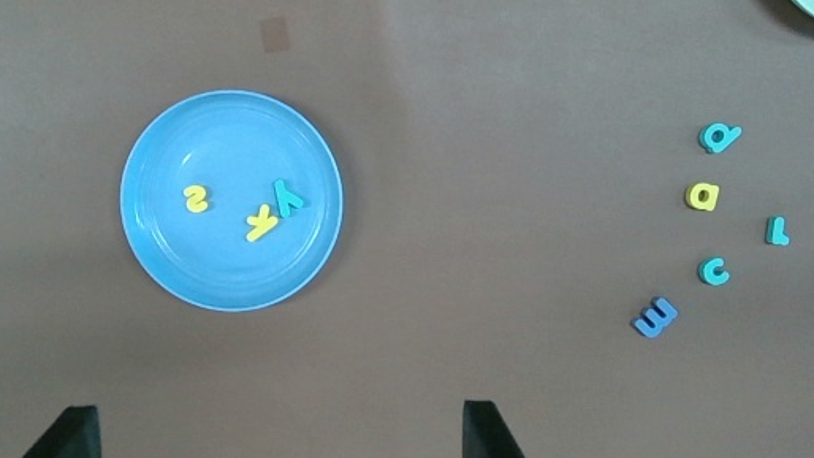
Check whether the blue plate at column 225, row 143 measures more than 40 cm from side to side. no
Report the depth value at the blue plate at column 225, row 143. 55.8 cm
